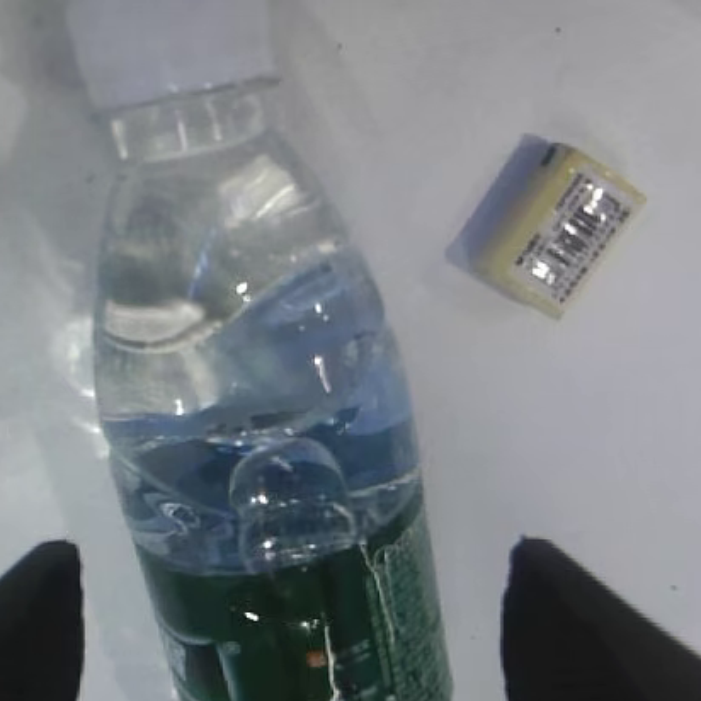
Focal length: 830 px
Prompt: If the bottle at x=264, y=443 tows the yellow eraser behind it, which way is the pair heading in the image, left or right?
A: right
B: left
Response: B

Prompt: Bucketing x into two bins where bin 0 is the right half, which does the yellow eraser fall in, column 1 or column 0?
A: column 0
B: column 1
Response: A

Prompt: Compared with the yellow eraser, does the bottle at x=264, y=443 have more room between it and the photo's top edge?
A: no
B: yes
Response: B

